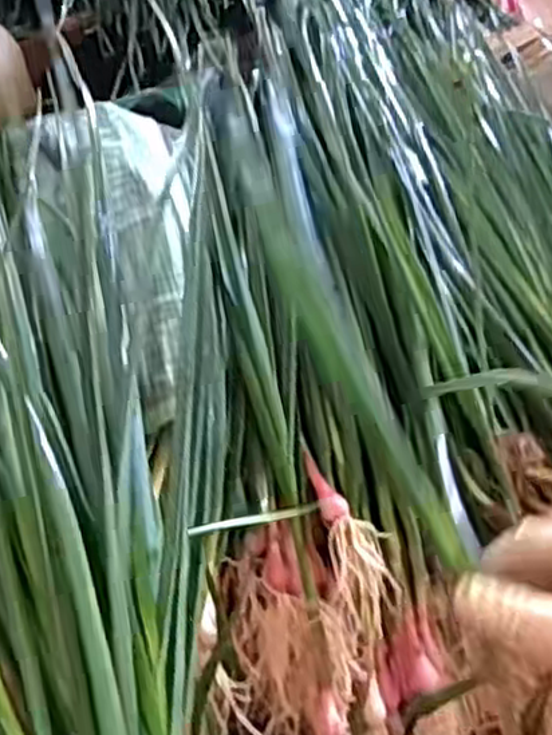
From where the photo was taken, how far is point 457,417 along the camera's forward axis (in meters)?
0.538

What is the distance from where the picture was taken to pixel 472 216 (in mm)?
611

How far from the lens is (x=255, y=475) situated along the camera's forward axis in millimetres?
497

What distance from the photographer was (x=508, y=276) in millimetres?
588

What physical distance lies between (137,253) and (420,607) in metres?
0.243

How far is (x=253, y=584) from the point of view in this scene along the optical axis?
48.6 cm

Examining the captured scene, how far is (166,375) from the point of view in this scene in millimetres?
466

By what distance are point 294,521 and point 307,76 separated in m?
0.311

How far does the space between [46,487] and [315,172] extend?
1.047ft

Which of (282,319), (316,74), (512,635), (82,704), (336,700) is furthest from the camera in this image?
(316,74)

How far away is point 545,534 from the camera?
414 mm

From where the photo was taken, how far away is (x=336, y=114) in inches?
23.90

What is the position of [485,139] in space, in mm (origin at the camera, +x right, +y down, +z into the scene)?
(151, -165, 653)

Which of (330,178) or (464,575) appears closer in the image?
(464,575)

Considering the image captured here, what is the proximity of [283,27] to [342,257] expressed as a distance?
19.6cm

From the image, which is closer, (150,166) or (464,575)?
(464,575)

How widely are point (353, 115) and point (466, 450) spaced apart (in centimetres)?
23.5

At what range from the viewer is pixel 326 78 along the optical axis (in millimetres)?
625

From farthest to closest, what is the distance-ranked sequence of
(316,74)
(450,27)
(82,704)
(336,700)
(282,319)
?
(450,27) → (316,74) → (282,319) → (336,700) → (82,704)

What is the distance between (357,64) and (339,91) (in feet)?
0.098

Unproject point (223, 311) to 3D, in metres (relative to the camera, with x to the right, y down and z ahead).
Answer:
(-0.030, -0.032, 0.512)

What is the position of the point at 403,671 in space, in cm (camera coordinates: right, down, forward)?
(6.6, 15.7, 50.8)
